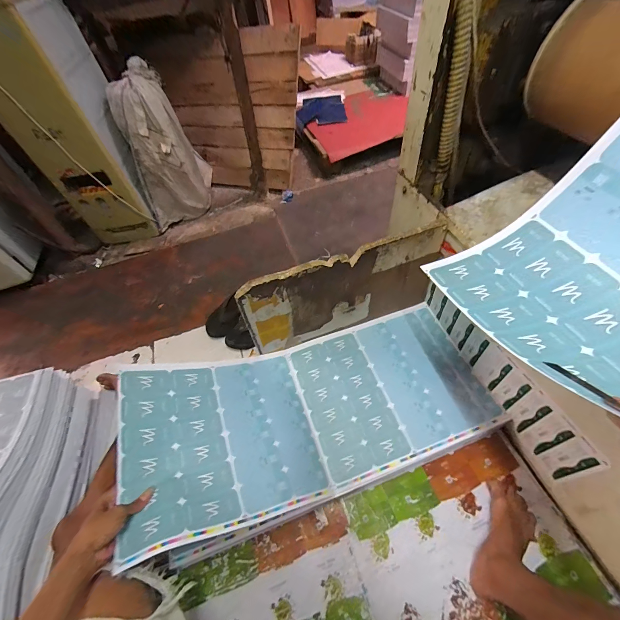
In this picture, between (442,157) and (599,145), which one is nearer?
(599,145)

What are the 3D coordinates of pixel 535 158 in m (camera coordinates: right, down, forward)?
(0.520, -0.349, 0.690)

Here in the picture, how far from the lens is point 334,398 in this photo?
2.474 ft

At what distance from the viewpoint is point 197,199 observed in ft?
4.815

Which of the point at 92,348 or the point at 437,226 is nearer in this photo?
the point at 437,226

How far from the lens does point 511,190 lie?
0.686 metres

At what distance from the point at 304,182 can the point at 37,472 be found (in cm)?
152.4

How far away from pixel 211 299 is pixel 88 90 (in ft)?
2.713

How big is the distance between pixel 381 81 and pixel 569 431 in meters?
2.353

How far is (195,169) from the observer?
4.809ft

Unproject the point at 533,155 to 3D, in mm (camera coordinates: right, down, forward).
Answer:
(511, -354, 685)

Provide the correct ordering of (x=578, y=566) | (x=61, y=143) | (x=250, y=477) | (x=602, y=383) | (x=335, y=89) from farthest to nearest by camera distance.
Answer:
(x=335, y=89) > (x=61, y=143) > (x=578, y=566) > (x=250, y=477) > (x=602, y=383)

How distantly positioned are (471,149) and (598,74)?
10.78 inches

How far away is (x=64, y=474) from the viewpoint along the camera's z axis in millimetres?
725

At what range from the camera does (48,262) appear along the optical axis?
1311 millimetres

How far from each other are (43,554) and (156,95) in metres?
1.418

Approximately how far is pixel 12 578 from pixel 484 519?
930 millimetres

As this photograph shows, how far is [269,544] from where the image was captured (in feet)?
2.105

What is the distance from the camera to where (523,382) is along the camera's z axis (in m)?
0.630

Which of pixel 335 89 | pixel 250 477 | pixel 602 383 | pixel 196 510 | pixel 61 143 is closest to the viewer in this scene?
pixel 602 383

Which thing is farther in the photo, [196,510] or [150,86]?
[150,86]

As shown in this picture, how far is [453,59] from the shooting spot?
0.590 metres

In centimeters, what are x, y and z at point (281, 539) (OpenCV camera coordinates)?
(-6.0, 49.3, 64.3)
